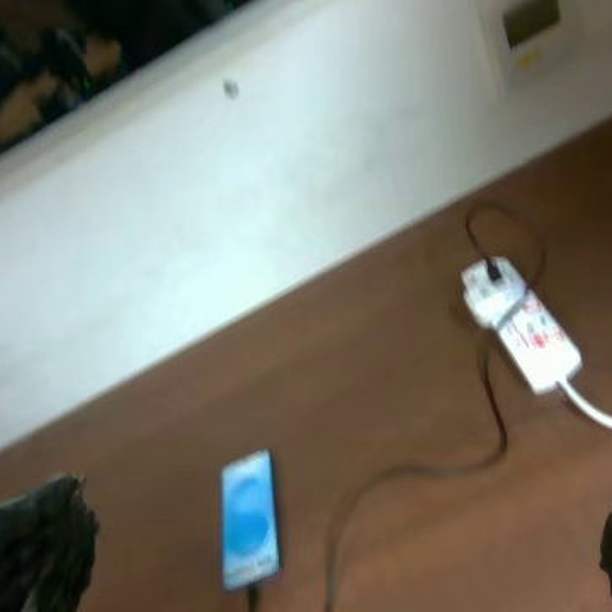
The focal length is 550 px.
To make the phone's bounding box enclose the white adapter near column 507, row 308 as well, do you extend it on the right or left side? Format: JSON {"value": "right"}
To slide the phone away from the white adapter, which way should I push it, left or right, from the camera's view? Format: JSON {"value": "left"}
